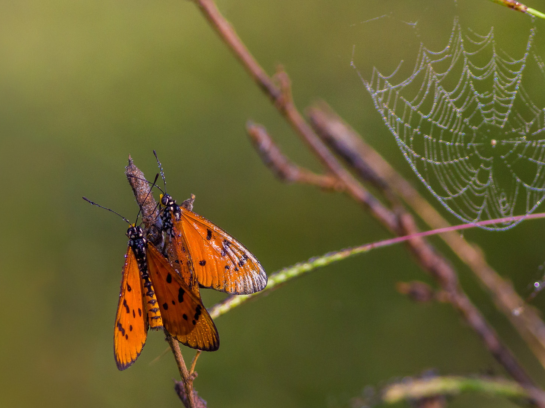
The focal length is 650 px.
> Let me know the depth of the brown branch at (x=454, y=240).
19.5 cm
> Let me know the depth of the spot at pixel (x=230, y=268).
15.7 cm
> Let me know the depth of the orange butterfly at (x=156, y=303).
14.0 cm
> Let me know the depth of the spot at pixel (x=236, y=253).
15.9 cm
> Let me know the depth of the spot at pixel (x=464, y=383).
15.8 cm
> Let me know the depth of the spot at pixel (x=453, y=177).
20.5 cm
